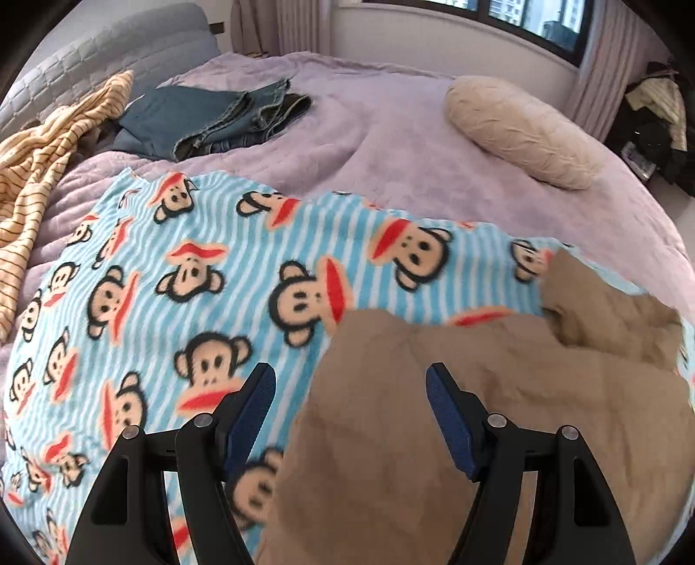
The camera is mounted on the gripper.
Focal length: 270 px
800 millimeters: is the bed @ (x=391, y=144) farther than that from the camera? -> Nope.
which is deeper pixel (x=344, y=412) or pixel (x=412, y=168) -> pixel (x=412, y=168)
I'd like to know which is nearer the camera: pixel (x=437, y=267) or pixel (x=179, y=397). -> I'd say pixel (x=179, y=397).
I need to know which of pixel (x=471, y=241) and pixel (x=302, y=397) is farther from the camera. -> pixel (x=471, y=241)
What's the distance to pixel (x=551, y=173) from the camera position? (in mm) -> Roughly 321 millimeters from the viewpoint.
